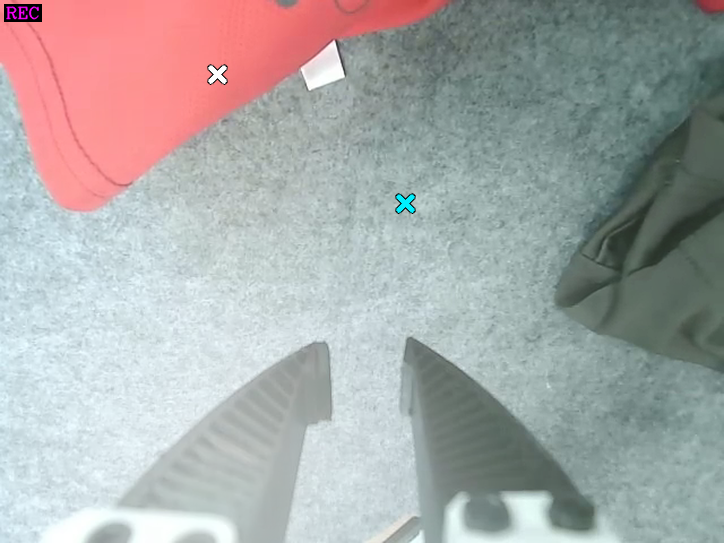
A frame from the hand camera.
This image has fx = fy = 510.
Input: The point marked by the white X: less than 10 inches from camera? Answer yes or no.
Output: yes
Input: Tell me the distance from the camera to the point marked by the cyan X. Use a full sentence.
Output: From the viewpoint of this photo, the point marked by the cyan X is 7.8 inches away.
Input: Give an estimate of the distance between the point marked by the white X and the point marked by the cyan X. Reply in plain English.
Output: Straight-line distance, the point marked by the white X to the point marked by the cyan X: 3.5 inches.
